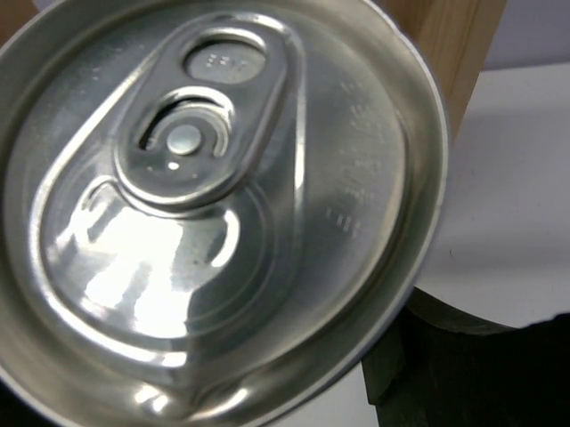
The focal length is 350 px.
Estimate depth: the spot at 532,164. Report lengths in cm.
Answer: About 47.1 cm.
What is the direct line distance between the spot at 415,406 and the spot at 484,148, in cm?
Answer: Approximately 51.2 cm.
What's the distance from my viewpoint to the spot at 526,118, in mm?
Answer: It's roughly 513 mm from the lens.
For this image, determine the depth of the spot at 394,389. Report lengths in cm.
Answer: 7.3 cm or so.
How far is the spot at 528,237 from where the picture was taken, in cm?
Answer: The depth is 41.8 cm.
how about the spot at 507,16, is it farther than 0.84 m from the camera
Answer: no
